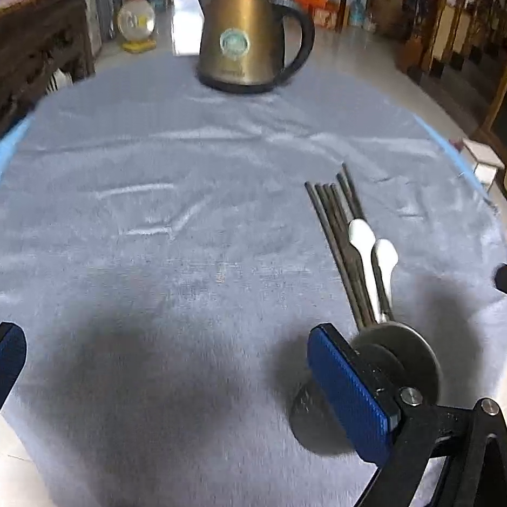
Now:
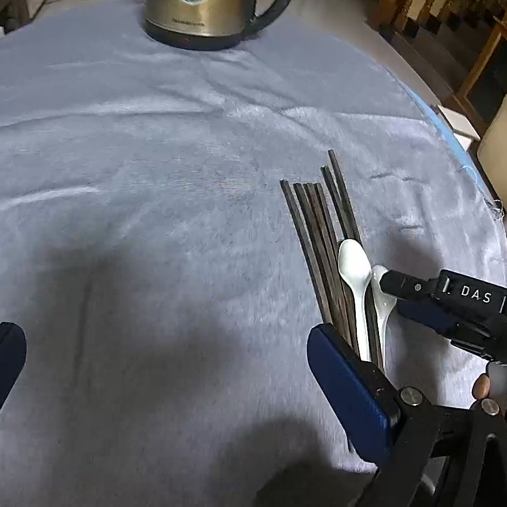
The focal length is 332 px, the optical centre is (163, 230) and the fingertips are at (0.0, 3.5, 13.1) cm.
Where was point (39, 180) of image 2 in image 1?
[128, 178]
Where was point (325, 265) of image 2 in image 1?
[338, 235]
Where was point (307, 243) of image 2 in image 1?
[325, 221]
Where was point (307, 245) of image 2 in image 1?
[325, 222]
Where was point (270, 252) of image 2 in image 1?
[297, 227]
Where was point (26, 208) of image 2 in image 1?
[119, 196]
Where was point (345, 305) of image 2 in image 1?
[355, 261]
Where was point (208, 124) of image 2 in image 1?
[250, 146]
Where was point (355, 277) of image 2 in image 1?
[362, 244]
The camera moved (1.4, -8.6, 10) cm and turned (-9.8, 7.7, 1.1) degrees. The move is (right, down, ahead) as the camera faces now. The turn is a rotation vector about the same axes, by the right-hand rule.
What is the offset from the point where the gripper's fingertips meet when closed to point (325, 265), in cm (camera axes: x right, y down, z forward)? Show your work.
Same point in image 1: (338, 235)
Lens distortion: significant, but it mostly cancels in the depth
With the camera's turn undone = (338, 235) rotated by (9.8, -7.7, -1.1) degrees = (286, 176)
Parallax in y = 176 - 265 = -89 px
Pixels from centre = 176 - 230 = -54 px
Depth = (focal length · move down - pixels from centre · move ahead) / parallax = (332 · (-8.6) - (-54) · 10) / (-89) = (-2855.2 - (-540)) / (-89) = -2315.2 / (-89) = 26.0 cm
Right of the camera ≈ 13.8 cm
Down from the camera ≈ 3.0 cm
Offset = (right, down, depth) - fingertips = (13.8, 3.0, 26.0) - (0.0, 3.5, 13.1) = (13.8, -0.5, 12.9) cm
Between the fingers? no
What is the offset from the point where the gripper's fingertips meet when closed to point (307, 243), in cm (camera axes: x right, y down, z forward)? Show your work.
Same point in image 1: (325, 221)
Lens distortion: significant, but it mostly cancels in the depth
With the camera's turn undone = (325, 221) rotated by (9.8, -7.7, -1.1) degrees = (275, 163)
Parallax in y = 163 - 243 = -80 px
Pixels from centre = 163 - 230 = -67 px
Depth = (focal length · move down - pixels from centre · move ahead) / parallax = (332 · (-8.6) - (-67) · 10) / (-80) = (-2855.2 - (-670)) / (-80) = -2185.2 / (-80) = 27.3 cm
Right of the camera ≈ 12.7 cm
Down from the camera ≈ 1.1 cm
Offset = (right, down, depth) - fingertips = (12.7, 1.1, 27.3) - (0.0, 3.5, 13.1) = (12.7, -2.4, 14.2) cm
Between the fingers? no
